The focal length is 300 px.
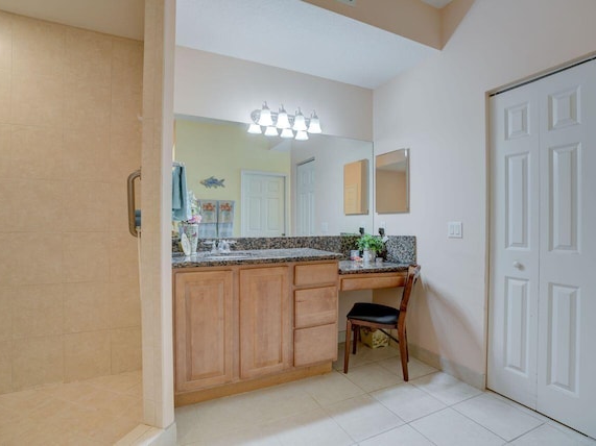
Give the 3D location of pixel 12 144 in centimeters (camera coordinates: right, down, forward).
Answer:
(-178, -49, 183)

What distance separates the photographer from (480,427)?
1649 mm

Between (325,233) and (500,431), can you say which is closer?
(500,431)

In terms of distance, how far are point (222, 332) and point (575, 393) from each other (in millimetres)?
1986

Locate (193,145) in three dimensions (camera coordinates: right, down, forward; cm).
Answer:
(-81, -60, 230)

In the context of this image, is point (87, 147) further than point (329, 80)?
No

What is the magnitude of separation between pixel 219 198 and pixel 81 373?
5.00ft

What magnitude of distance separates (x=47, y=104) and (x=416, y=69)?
2.75 metres

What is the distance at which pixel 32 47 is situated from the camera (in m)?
1.86

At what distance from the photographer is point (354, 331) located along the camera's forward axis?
8.60 ft

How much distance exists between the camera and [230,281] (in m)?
1.86

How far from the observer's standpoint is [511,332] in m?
1.90

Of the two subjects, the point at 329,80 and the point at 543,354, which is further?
the point at 329,80

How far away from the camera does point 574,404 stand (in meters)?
1.61

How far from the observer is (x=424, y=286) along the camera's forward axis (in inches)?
97.6

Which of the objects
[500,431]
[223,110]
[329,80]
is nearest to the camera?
[500,431]

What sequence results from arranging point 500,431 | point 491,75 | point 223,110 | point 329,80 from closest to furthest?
point 500,431
point 491,75
point 223,110
point 329,80

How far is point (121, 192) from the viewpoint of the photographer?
2.09 metres

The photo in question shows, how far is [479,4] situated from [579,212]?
60.1 inches

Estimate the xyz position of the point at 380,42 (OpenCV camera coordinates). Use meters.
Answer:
(0.61, -1.34, 2.20)

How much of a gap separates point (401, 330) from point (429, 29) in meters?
2.26

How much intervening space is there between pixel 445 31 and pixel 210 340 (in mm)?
2781

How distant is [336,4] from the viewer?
1.91 metres
